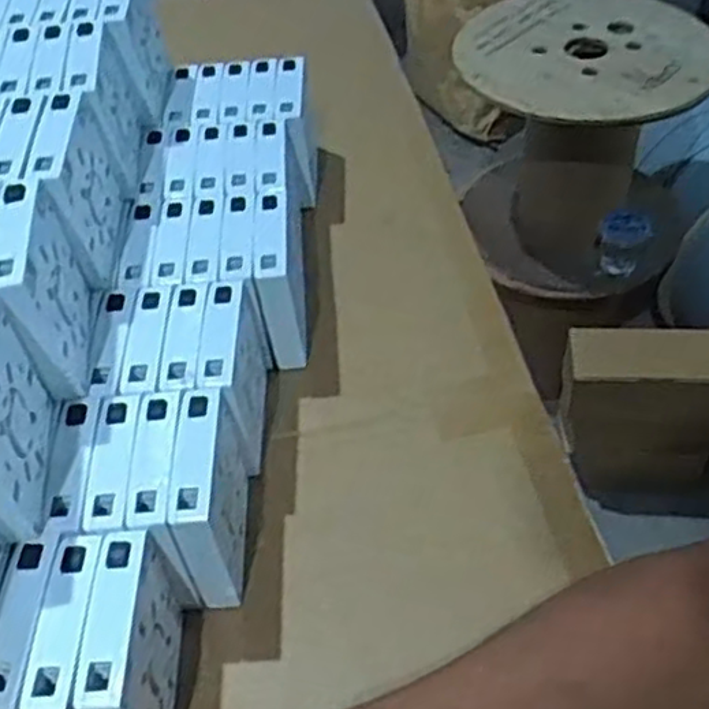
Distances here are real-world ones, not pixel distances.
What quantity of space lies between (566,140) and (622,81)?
10.1 centimetres

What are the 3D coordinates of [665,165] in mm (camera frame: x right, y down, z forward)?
(517, -313, 1468)

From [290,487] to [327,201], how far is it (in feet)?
0.854

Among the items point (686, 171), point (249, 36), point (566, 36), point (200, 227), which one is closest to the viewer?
point (200, 227)

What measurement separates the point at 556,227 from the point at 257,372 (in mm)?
847

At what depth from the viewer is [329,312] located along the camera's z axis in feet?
2.053

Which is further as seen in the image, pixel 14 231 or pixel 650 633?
pixel 14 231

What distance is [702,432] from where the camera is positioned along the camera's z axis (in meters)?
1.242

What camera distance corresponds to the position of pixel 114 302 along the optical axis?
1.743 ft

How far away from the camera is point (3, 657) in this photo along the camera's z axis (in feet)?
1.262

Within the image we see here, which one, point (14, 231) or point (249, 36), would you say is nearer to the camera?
point (14, 231)

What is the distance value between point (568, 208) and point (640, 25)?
258 millimetres

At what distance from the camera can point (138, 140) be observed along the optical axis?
25.19 inches

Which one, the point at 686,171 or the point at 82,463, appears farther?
the point at 686,171

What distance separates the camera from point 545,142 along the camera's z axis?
117.5 centimetres

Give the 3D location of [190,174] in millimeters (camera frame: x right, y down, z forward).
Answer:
(-113, -125, 615)

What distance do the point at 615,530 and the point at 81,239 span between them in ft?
3.315

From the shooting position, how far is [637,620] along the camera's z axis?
380 mm

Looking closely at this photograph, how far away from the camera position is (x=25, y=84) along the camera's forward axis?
1.778 ft

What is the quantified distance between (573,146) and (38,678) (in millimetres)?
1017

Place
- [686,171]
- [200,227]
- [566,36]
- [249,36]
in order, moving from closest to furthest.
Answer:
1. [200,227]
2. [249,36]
3. [566,36]
4. [686,171]

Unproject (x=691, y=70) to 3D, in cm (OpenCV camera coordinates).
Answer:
(41.6, -35.0, 109.0)

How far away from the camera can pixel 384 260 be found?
664mm
